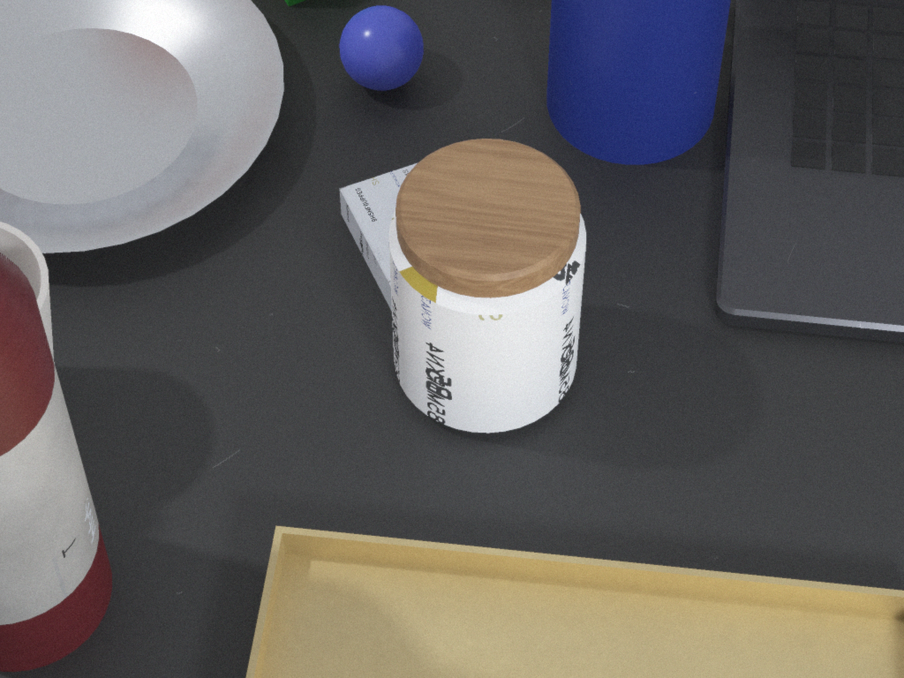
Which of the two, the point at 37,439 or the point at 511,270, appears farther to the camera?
the point at 511,270

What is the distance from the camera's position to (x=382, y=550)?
84.5 cm

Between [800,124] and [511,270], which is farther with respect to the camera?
[800,124]

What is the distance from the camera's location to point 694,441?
0.89 meters

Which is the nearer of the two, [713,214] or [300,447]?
[300,447]

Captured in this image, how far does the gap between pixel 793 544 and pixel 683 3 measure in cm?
24.2

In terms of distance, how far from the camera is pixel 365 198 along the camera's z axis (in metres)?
0.95

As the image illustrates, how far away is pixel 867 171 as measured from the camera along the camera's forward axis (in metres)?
0.97

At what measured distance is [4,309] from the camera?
0.68 meters

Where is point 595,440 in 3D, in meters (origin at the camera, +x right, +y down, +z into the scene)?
(0.063, 0.045, 0.893)

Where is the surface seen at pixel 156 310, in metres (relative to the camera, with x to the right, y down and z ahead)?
(-0.135, -0.013, 0.936)

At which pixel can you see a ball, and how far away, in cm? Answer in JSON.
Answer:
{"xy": [381, 48], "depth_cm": 98.3}

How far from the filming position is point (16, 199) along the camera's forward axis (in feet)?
3.18

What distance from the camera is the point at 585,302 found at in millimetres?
938

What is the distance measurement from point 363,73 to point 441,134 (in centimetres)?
4.8

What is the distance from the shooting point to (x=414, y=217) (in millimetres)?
823

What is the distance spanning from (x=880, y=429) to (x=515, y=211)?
0.20 m

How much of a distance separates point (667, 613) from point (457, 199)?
19.1 cm
